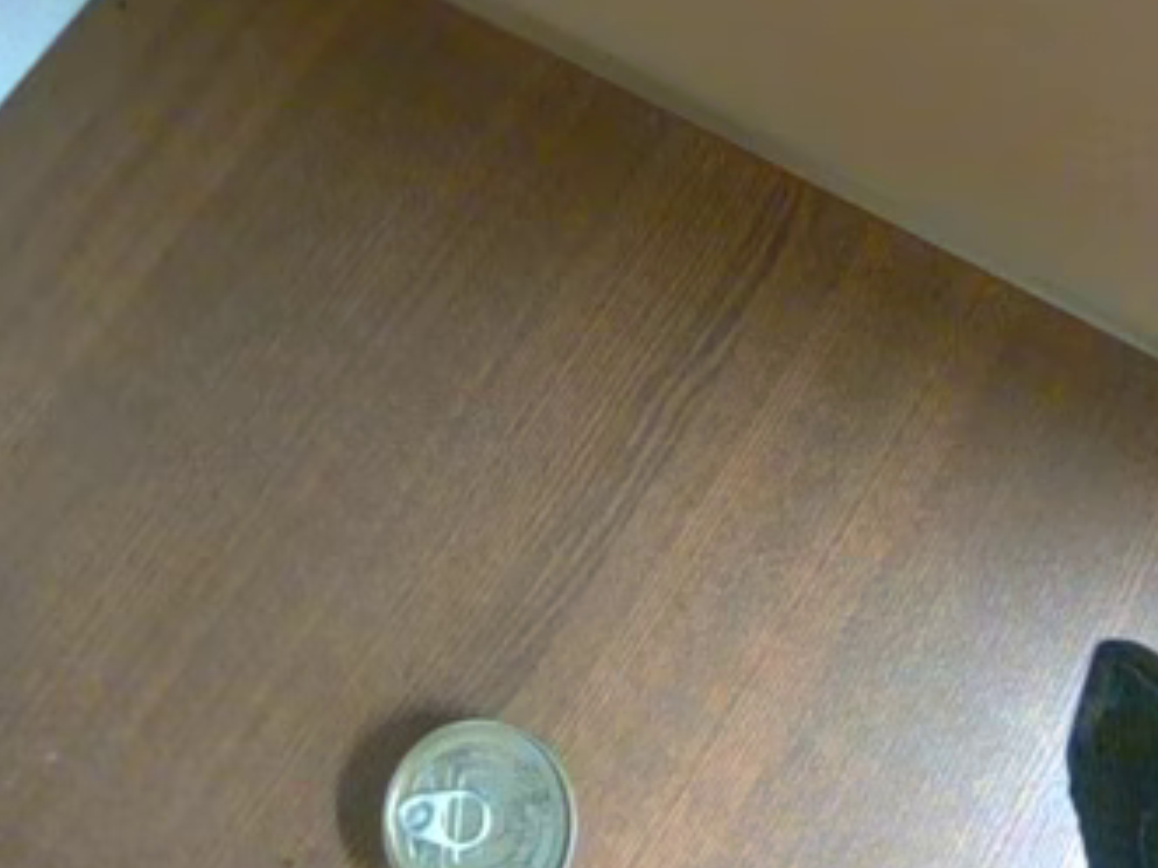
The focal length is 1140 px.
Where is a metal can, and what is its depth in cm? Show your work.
Location: (484, 831)
Edge pixels: (386, 820), (575, 820)
Size in pixels = 575 - 386 = 189 px
Real size ~ 7.4 cm
Depth = focal length * real size / size in pixels = 1140 * 7.4 / 189 = 44.6 cm
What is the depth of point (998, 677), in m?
0.463
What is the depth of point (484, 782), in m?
0.448
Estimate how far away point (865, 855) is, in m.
0.447
